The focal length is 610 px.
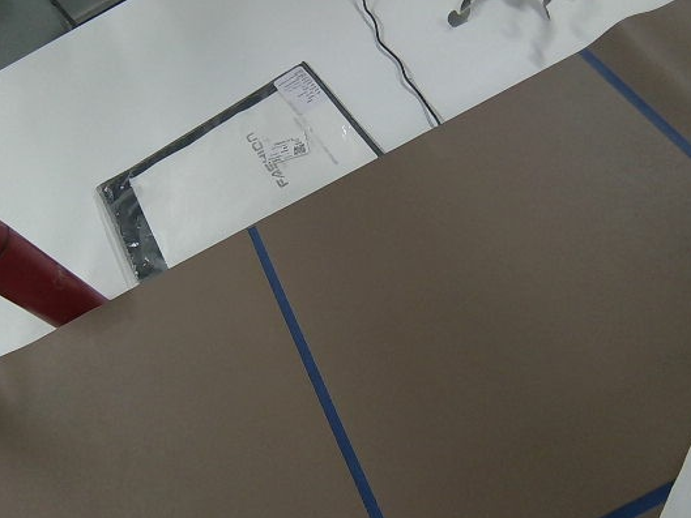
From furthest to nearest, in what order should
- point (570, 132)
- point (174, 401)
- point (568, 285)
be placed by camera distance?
point (570, 132), point (174, 401), point (568, 285)

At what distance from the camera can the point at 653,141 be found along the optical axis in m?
0.582

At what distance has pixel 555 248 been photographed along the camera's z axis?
21.79 inches

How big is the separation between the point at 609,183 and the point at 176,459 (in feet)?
1.549

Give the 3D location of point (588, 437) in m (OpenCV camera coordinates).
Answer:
(0.188, 0.139, 0.471)

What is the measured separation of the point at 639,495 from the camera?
17.46 inches

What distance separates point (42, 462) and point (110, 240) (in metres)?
0.344

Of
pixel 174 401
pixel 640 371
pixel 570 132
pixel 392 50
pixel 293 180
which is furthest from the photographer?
pixel 392 50

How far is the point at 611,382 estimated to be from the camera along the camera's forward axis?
1.594ft

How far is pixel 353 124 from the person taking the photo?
82.8 cm

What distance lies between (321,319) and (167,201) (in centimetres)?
37.7

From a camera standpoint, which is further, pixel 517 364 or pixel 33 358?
pixel 33 358

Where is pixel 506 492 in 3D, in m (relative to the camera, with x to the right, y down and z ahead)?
(0.124, 0.180, 0.466)

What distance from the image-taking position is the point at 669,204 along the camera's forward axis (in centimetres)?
54.7

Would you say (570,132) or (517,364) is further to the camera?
(570,132)

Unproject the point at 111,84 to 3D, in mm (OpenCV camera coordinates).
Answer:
(-386, -289, 1003)

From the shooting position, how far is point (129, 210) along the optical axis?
0.854 m

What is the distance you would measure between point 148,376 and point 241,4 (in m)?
0.687

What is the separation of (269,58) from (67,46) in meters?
0.419

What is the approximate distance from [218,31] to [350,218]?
0.541 m

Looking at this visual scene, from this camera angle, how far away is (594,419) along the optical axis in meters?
0.476

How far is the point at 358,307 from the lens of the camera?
0.573 meters
